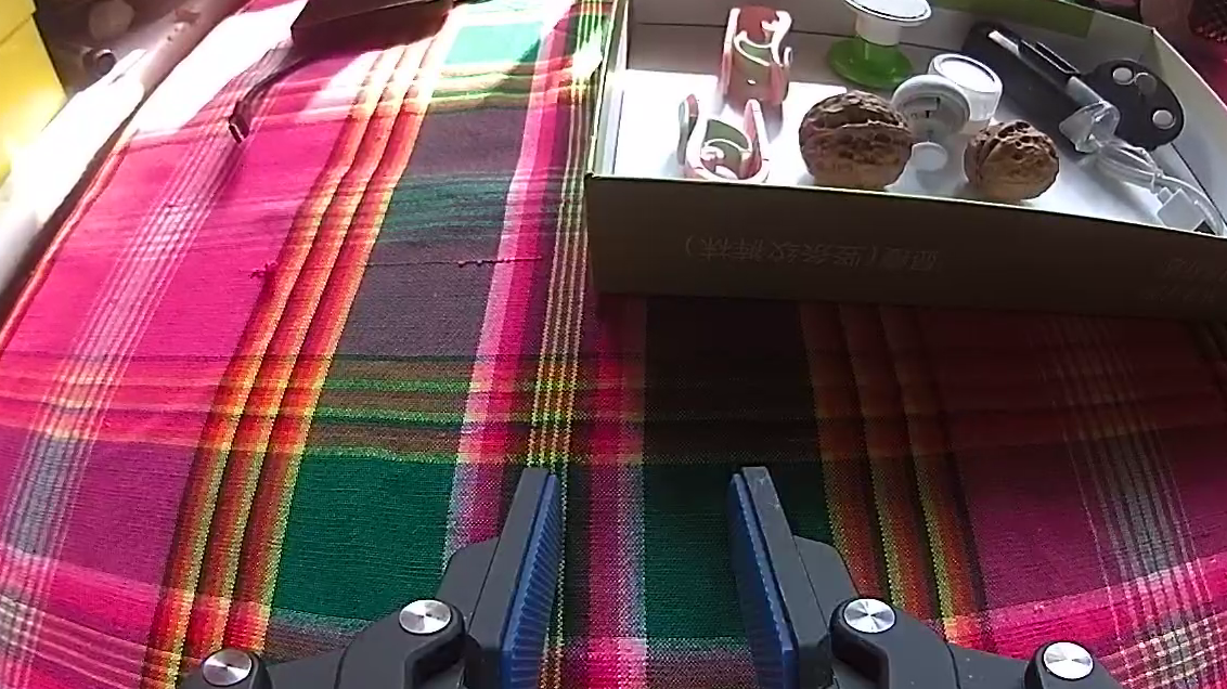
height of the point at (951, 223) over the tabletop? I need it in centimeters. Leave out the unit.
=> 3.1
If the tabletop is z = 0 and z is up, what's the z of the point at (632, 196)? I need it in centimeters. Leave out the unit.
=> 3.3
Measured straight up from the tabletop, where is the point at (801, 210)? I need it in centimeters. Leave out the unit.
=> 3.2
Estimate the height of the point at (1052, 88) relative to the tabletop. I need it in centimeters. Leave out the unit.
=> 2.1
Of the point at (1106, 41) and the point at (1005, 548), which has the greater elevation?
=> point at (1106, 41)
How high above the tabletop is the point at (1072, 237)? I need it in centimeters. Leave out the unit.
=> 3.1
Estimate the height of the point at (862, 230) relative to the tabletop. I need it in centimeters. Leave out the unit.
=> 2.7
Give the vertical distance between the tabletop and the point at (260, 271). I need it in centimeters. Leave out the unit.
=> 0.0
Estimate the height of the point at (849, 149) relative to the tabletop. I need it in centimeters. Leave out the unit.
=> 2.1
